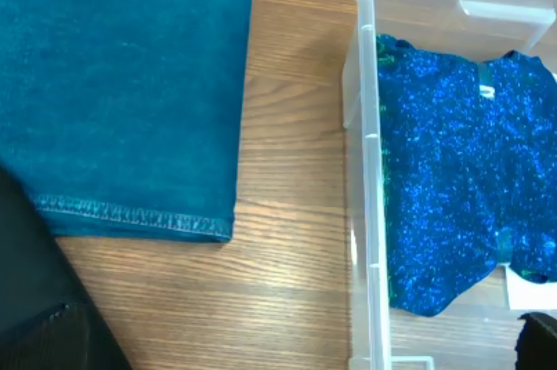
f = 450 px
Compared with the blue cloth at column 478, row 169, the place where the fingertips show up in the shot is lower.
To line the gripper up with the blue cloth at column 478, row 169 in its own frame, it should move 14.9 cm right and 9.3 cm down.
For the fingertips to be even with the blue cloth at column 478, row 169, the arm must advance 26.7 cm.
